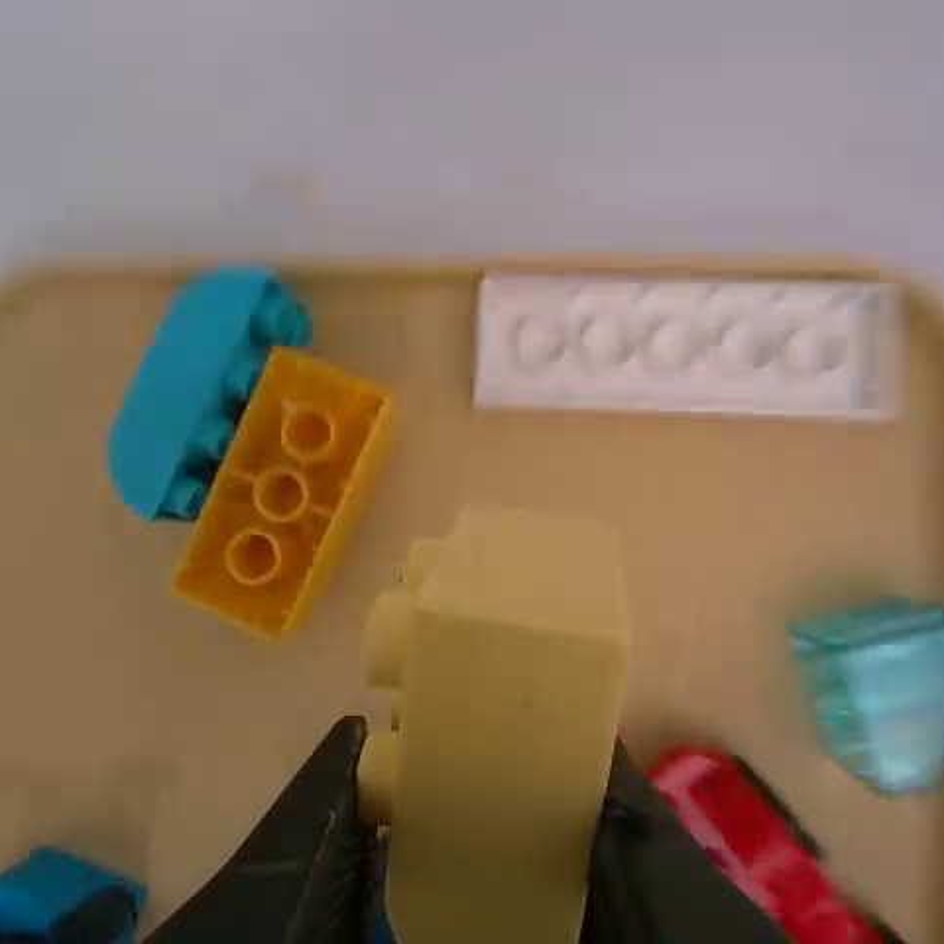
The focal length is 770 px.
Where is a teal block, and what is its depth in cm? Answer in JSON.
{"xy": [897, 695], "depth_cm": 15.4}
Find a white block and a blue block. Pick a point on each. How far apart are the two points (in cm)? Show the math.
White block: at (683, 349), depth ≈ 17.7 cm
Blue block: at (177, 406), depth ≈ 17.2 cm
Gap across the image ≈ 11.6 cm
Depth gap = 17.7 - 17.2 = 0.5 cm
Straight-line distance = √(gap across the image² + depth gap²) = √(11.6² + 0.5²) = 11.6 cm
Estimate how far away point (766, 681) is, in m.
0.186
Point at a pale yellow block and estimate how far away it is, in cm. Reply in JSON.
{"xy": [508, 758], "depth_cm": 7.4}
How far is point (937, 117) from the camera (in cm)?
18.7
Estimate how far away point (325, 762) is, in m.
0.077
